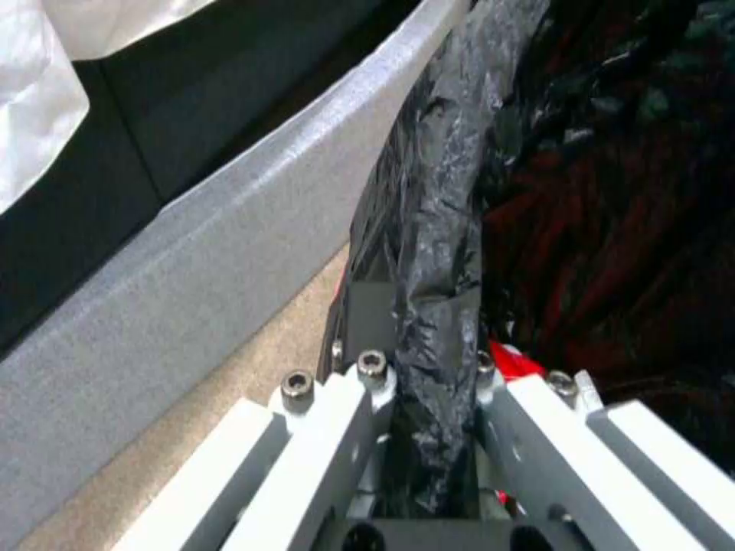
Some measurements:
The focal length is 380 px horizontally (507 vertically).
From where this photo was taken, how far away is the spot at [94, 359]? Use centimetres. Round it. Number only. 37
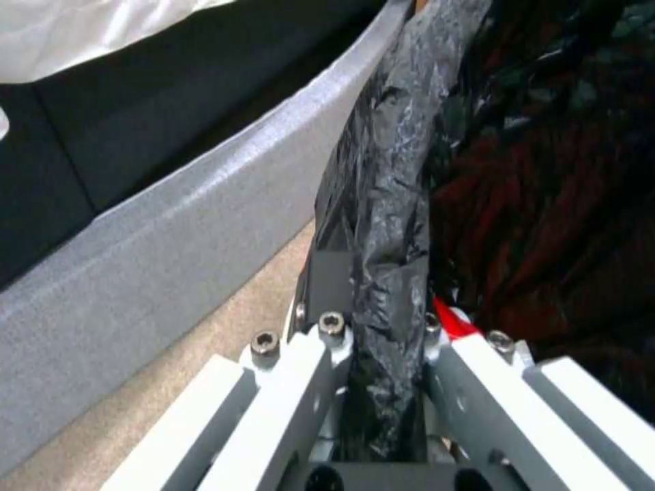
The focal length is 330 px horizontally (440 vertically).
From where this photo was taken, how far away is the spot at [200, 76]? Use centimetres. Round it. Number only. 39
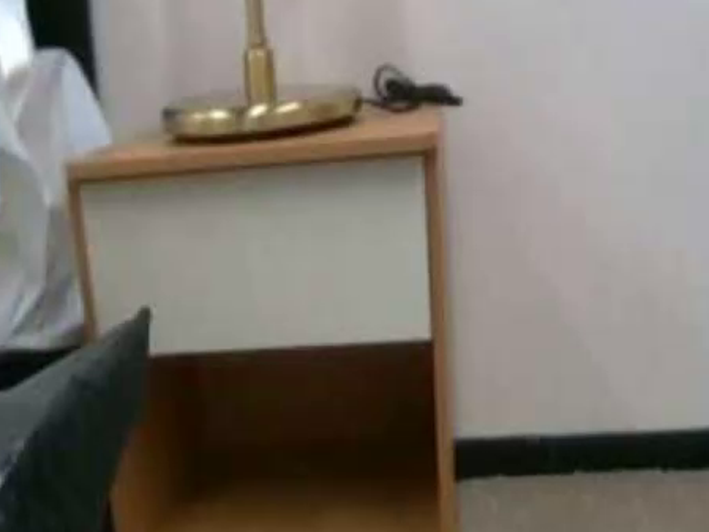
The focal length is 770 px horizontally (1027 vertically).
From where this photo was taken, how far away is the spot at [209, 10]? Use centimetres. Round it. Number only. 112
